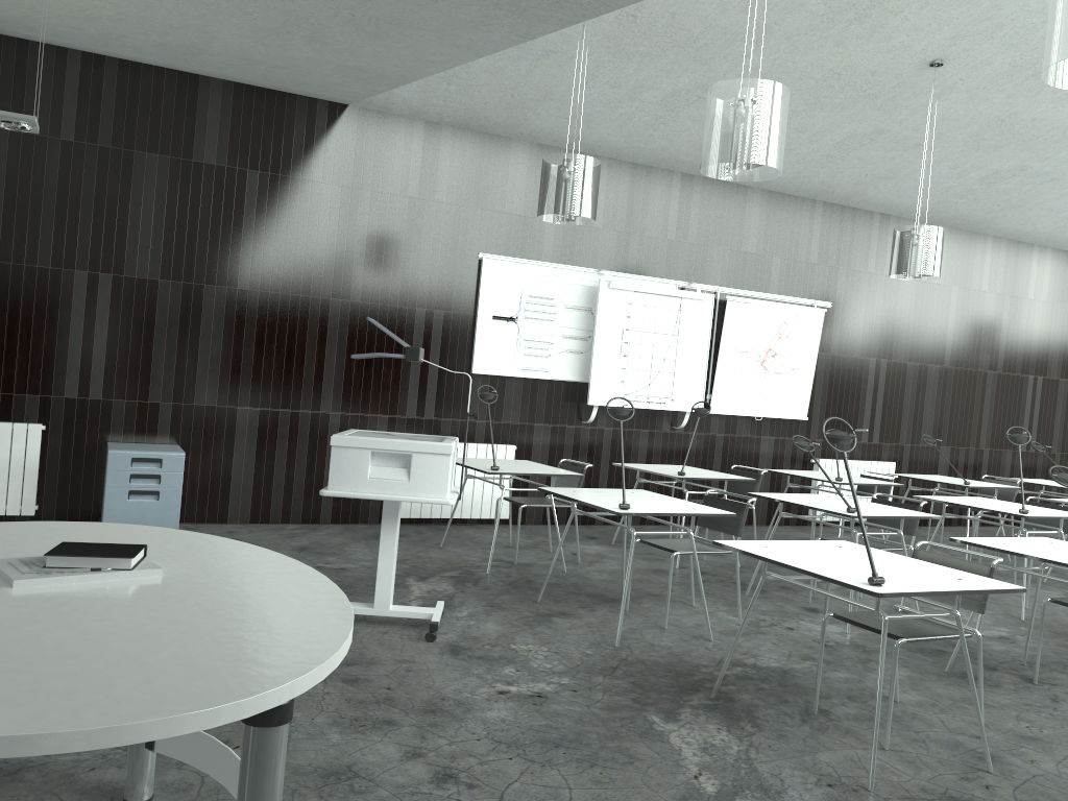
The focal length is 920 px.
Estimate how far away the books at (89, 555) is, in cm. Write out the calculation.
Edge pixels: (44, 555), (144, 557)
Physical size ≈ 22.4 cm
Size in the image = √((144 − 44)² + (557 − 555)²) = 100 px
Distance = focal length × physical size / size in the image = 920 × 22.4 / 100 = 206.1 cm
